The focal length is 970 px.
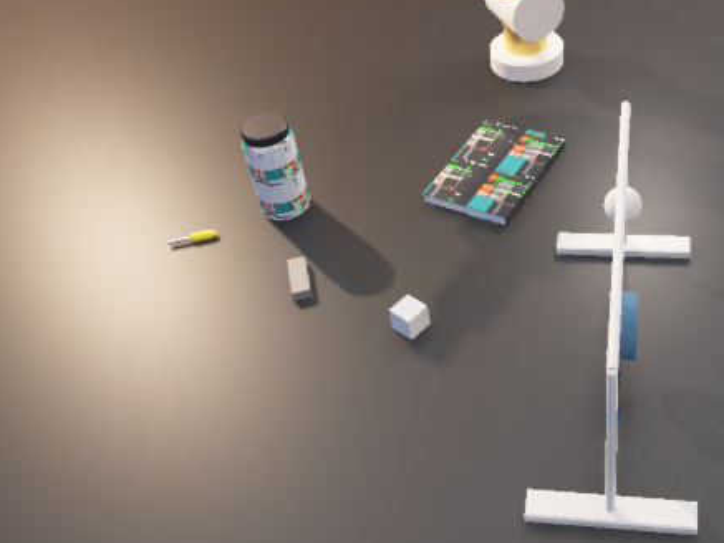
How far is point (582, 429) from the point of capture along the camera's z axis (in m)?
0.978

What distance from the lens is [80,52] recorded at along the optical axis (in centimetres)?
172.6

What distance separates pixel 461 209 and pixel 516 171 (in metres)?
0.095

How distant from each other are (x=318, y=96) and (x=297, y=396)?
593 mm

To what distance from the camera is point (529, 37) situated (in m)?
1.400

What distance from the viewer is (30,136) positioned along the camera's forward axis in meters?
1.551

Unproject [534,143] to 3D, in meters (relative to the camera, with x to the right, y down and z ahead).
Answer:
(0.238, -0.177, 1.313)

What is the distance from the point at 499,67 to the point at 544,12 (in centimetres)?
11.3

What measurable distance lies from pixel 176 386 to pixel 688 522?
57.4cm

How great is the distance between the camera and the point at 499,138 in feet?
4.375

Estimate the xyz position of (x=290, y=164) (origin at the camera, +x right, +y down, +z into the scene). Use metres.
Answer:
(-0.089, -0.136, 1.246)

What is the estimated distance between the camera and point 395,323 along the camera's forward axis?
3.658 feet

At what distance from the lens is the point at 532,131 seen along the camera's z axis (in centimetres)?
133.2

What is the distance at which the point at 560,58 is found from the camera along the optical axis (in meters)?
1.448

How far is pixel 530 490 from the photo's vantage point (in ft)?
3.034

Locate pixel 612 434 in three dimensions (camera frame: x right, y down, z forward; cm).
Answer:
(21.3, 13.9, 81.0)
